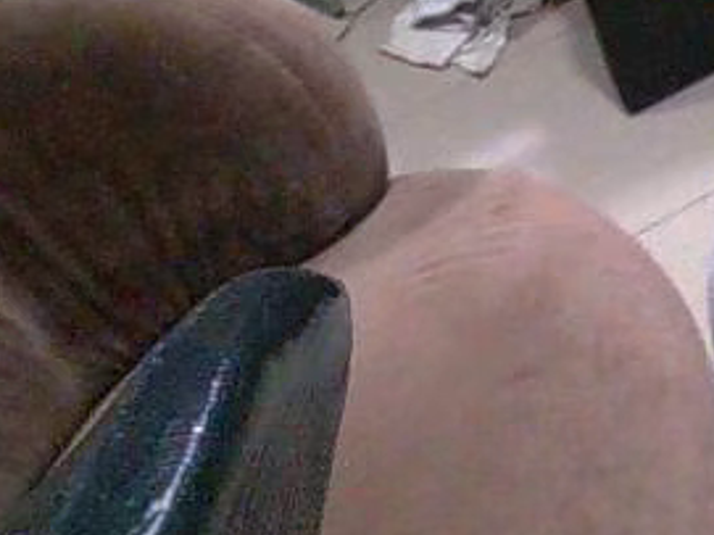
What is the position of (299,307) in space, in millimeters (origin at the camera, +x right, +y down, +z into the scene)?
(-5, 3, 92)

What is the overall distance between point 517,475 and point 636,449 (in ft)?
0.226

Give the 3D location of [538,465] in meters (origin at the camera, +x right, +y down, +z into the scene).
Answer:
(0.103, 0.112, 0.611)

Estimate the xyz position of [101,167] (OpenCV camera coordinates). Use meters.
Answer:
(-0.187, -0.075, 0.847)

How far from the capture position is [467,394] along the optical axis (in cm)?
67.1

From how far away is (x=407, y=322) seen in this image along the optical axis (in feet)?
2.466

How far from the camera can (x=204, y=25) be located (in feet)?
2.753

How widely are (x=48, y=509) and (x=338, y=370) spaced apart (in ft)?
0.133

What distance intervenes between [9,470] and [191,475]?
2.688ft

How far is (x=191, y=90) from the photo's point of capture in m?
0.838

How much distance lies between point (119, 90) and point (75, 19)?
0.060m

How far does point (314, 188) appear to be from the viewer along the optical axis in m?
0.882

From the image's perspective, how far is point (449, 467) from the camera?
2.075ft

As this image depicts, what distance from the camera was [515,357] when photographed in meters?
0.679

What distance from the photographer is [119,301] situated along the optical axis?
0.885m

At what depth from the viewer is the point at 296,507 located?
0.297ft

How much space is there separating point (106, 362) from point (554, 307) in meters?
0.380
